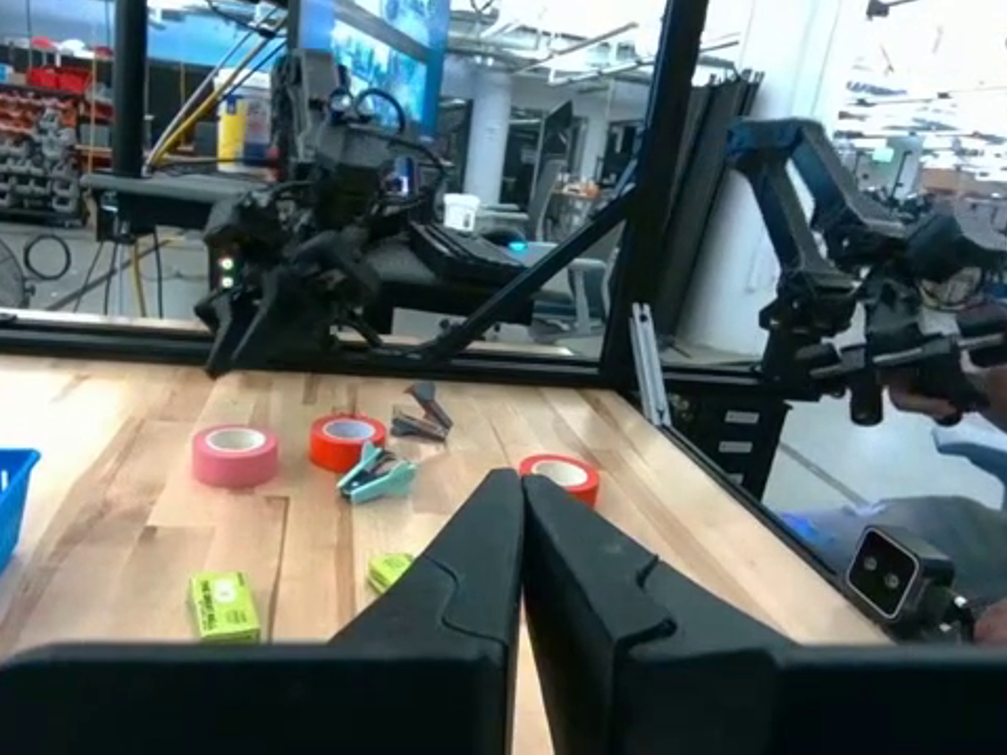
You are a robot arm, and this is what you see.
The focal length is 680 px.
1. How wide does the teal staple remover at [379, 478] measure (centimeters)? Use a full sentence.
From the image, the width of the teal staple remover at [379, 478] is estimated at 4.2 cm.
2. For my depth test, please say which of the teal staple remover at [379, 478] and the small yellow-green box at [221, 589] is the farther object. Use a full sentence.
From the camera's viewpoint, the farther of the teal staple remover at [379, 478] and the small yellow-green box at [221, 589] is the teal staple remover.
